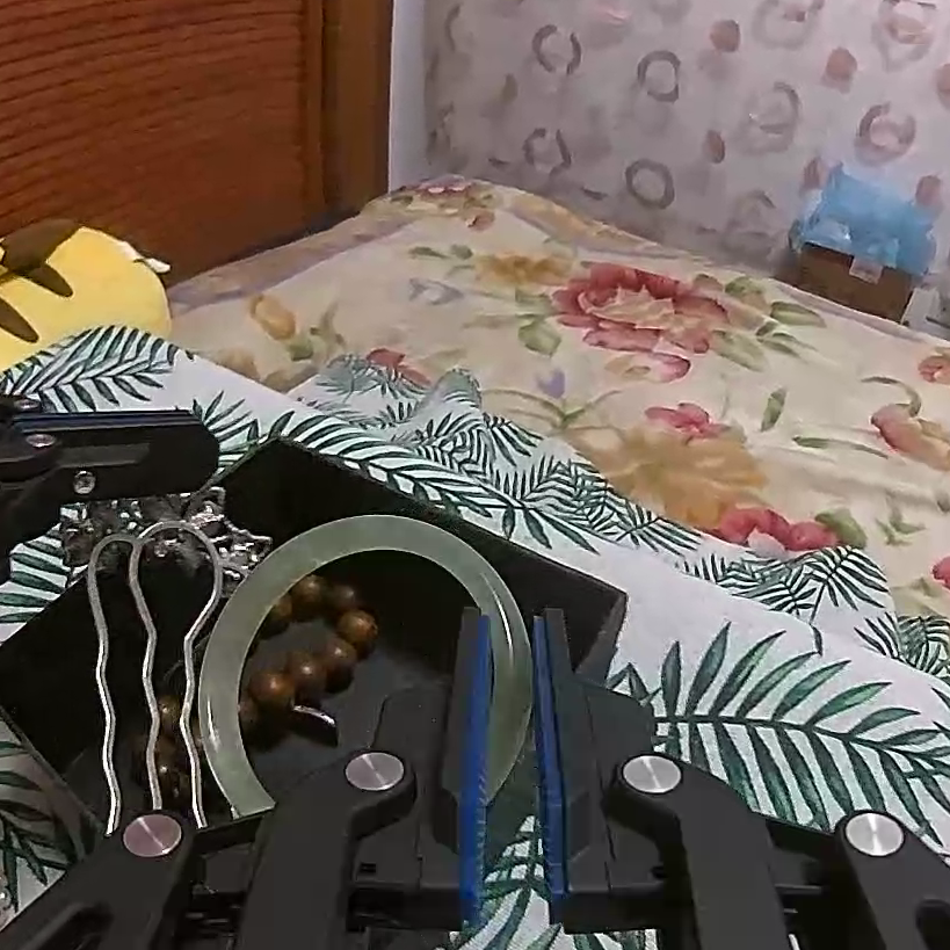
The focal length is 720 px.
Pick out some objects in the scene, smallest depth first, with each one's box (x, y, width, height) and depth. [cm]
- cardboard box: [781, 244, 137, 78]; 154.2 cm
- blue plastic bag: [793, 164, 142, 113]; 162.9 cm

